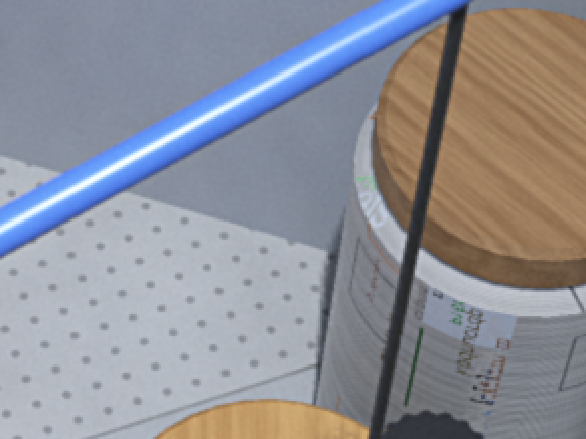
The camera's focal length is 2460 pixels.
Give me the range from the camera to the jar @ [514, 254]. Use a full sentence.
Seen from the camera, the jar @ [514, 254] lies at a depth of 55.5 cm.
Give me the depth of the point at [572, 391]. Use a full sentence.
As far as I can tell, the point at [572, 391] is 60.0 cm from the camera.
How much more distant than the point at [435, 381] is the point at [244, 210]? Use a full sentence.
Behind the point at [435, 381], at a greater camera distance, sits the point at [244, 210], by 13.0 cm.
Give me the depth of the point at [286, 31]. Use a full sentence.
From where the picture was taken, the point at [286, 31] is about 65.9 cm away.
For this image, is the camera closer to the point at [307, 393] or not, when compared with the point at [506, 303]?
No.
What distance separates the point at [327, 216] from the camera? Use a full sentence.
From the viewpoint of this photo, the point at [327, 216] is 71.8 cm away.
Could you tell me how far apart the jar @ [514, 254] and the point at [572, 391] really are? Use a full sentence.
The distance separating the jar @ [514, 254] and the point at [572, 391] is roughly 6.0 cm.
